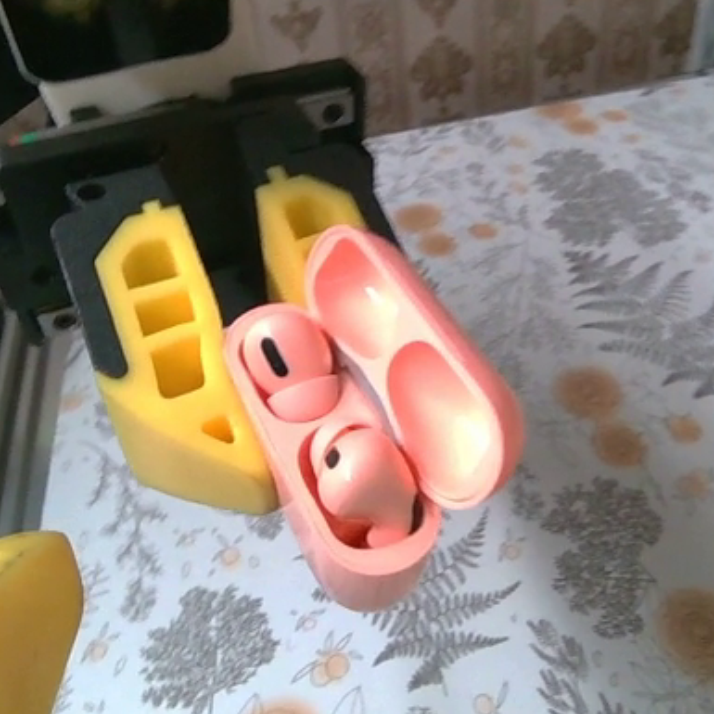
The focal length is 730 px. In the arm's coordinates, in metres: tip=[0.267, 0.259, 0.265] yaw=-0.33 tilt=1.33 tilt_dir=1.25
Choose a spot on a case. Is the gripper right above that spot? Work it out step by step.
Case: pixel (446, 381)
Going straight down, the gripper lands: below the image
Gap right in the image ≈ 0.008 m
Gap up in the image ≈ 0.035 m
Image right, in the arm's axes = (cos(yaw), sin(yaw)) = (cos(-0.33), sin(-0.33)) = (0.946, -0.324)
Image up, in the arm's axes = (-sin(yaw), cos(yaw)) = (0.324, 0.946)
Move = gap right * image right + gap up * image up = 0.008 * (0.946, -0.324) + 0.035 * (0.324, 0.946) = (0.019, 0.031) m
Target = tip + move = (0.267, 0.259) + (0.019, 0.031) = (0.286, 0.290) m
Length of the move = sqrt(0.019^2 + 0.031^2) = 0.036 m
Lined up (within 0.02 m)? 0.036 >= 0.02, so no
